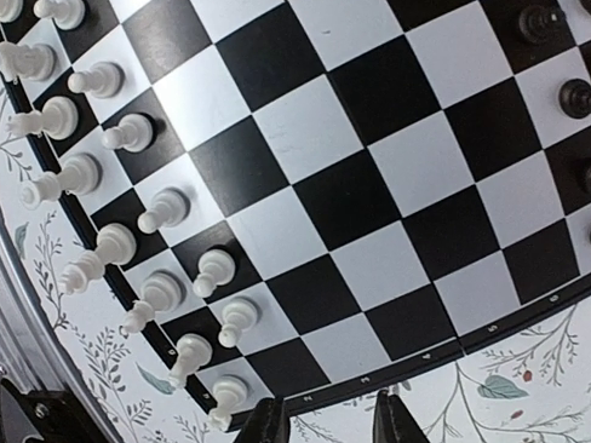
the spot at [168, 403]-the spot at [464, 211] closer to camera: the spot at [464, 211]
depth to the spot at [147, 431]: 0.253m
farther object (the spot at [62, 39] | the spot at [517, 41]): the spot at [62, 39]
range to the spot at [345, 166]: 0.154m
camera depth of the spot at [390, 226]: 0.160m
